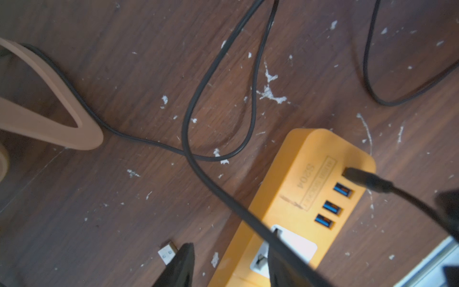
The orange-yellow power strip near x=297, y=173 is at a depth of 10.5 centimeters.
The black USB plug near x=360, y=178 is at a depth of 9.2 centimeters.
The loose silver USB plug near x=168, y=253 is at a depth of 13.2 centimeters.
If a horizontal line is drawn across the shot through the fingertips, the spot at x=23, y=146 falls above it.
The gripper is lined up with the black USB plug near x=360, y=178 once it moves 7.5 centimeters to the right and 3.3 centimeters up.
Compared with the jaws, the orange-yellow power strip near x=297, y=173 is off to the right.
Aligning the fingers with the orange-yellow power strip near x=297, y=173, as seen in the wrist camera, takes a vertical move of 2.8 centimeters up.
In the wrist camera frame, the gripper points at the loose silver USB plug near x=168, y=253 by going down.
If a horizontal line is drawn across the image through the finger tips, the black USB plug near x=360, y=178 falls above it.
